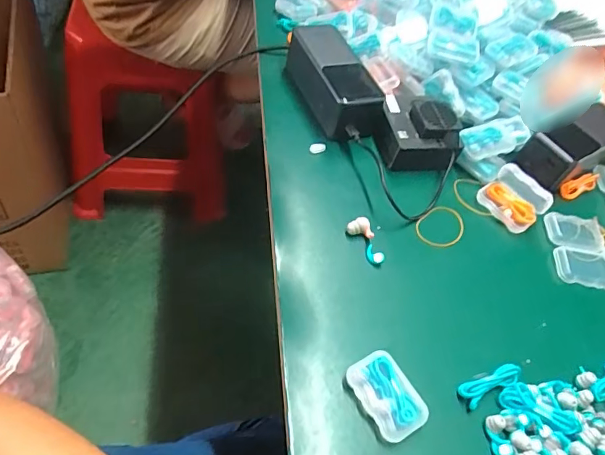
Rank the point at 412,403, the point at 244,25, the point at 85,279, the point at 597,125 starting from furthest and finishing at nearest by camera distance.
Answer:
the point at 85,279, the point at 244,25, the point at 597,125, the point at 412,403

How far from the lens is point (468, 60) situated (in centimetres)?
49.0

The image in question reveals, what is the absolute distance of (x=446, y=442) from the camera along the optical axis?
1.039 ft

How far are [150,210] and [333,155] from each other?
88.9 centimetres

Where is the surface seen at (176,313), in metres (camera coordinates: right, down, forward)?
(-0.284, 0.193, 1.062)

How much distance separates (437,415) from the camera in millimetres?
326

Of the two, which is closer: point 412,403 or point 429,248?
point 412,403

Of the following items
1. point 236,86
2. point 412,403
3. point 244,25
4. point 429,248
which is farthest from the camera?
point 236,86

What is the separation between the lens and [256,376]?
100.4 cm

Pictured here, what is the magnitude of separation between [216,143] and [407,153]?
801mm

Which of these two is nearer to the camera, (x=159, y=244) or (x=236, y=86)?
(x=236, y=86)

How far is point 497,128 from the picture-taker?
485mm

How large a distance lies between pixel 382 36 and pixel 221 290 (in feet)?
2.363

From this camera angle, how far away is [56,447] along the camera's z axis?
261mm

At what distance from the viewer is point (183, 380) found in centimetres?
100.3

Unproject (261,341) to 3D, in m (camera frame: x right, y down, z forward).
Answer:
(-0.089, 0.248, 1.022)

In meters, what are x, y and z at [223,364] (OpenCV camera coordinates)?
(-0.172, 0.296, 1.015)

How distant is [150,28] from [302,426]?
70.5cm

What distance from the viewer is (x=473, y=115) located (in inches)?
19.60

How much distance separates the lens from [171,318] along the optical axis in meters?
1.056

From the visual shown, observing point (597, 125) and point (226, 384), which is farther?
point (226, 384)

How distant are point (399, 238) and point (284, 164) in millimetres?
128

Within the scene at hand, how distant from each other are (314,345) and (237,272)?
0.778 metres
